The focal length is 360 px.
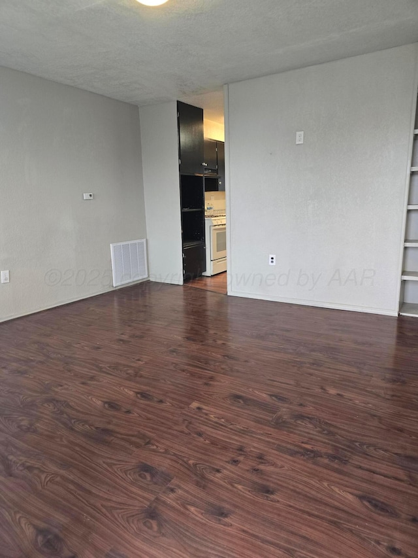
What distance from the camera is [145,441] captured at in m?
1.79

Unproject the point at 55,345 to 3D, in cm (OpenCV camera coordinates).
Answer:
(-128, 55, 303)

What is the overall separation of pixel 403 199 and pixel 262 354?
1.97 metres

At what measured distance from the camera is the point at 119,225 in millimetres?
4844

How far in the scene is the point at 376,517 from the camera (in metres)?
1.33

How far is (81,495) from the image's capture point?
1468 mm

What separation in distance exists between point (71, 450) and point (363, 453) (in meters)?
1.36

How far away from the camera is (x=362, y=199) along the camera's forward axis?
138 inches

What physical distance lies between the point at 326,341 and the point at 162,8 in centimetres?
268

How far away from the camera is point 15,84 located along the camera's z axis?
349cm

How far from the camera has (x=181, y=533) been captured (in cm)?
129

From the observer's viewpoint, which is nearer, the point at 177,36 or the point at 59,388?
the point at 59,388

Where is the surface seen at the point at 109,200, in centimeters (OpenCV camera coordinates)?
(-127, -100, 466)

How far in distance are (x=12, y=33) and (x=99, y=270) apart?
2.56 m

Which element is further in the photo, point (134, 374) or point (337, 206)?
point (337, 206)

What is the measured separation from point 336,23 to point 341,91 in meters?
0.83

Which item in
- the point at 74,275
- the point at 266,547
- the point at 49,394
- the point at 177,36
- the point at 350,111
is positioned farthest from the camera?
the point at 74,275

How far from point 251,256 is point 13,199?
257 cm

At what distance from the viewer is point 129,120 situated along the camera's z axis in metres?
4.83

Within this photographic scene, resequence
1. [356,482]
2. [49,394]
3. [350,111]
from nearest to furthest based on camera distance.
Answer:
[356,482]
[49,394]
[350,111]

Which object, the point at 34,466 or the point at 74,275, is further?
the point at 74,275

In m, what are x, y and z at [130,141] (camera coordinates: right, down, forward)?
(-1.05, -1.83, 4.88)

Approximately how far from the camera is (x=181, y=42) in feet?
9.61
